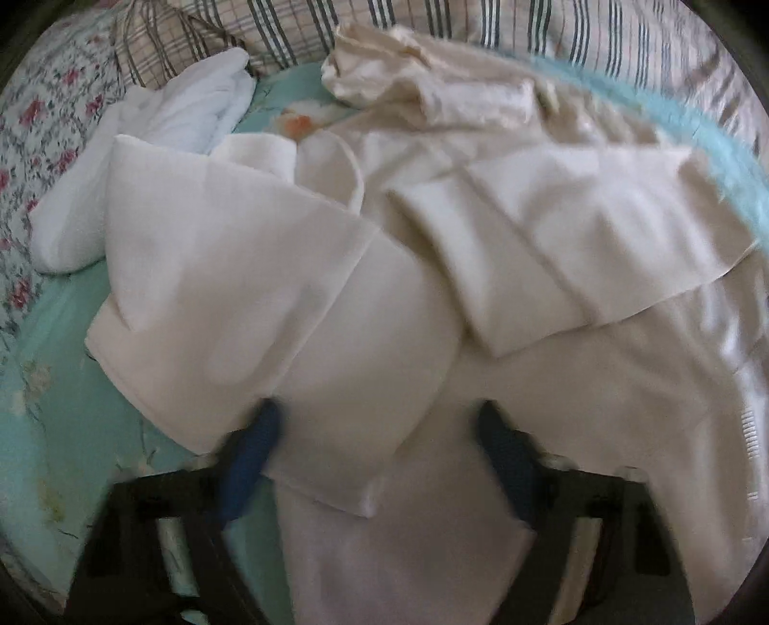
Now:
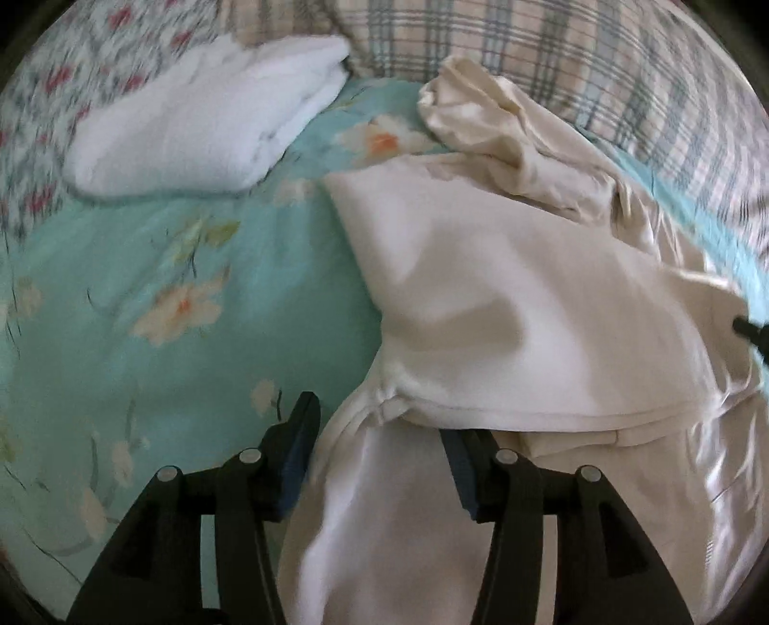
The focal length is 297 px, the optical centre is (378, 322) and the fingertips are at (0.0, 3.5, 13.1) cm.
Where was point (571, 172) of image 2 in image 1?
[479, 88]
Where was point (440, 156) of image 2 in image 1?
[349, 119]
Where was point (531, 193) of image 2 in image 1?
[443, 121]
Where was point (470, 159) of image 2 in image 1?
[380, 111]
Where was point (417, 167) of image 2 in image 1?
[331, 137]
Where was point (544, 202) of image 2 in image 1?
[462, 125]
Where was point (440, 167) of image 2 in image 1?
[353, 129]
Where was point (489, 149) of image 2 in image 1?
[392, 95]
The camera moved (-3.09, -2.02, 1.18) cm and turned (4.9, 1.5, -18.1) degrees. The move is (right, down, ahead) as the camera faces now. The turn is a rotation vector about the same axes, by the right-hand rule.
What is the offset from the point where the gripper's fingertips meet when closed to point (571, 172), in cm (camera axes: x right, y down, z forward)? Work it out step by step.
Same point in image 1: (479, 88)
Lens distortion: too large to triangulate
Estimated depth: about 19.6 cm
Right of the camera: about 17.0 cm
Down from the camera: about -13.2 cm
Offset = (right, down, depth) - fingertips = (17.0, -13.2, 19.6) - (0.0, 3.5, 13.1) = (17.0, -16.7, 6.5) cm
Between the fingers? no
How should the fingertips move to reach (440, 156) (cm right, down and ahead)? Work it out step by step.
Same point in image 1: (349, 119)
Lens distortion: large, but it has little effect on this depth
Without the rotation = (349, 119) rotated by (-4.9, -1.5, 18.1) degrees = (400, 154)
Shift in x = 400 - 440 = -40 px
Pixels from centre = 400 - 378 = 22 px
Depth = (focal length * move right - pixels from centre * move ahead) / shift = (297 * (-3.09) - 22 * 1.18) / (-40) = (-917.73 - 25.96) / (-40) = -943.69 / (-40) = 23.6 cm
Right of the camera: about 5.6 cm
Down from the camera: about -15.1 cm
Offset = (right, down, depth) - fingertips = (5.6, -15.1, 23.6) - (0.0, 3.5, 13.1) = (5.6, -18.6, 10.5) cm
Between the fingers? no
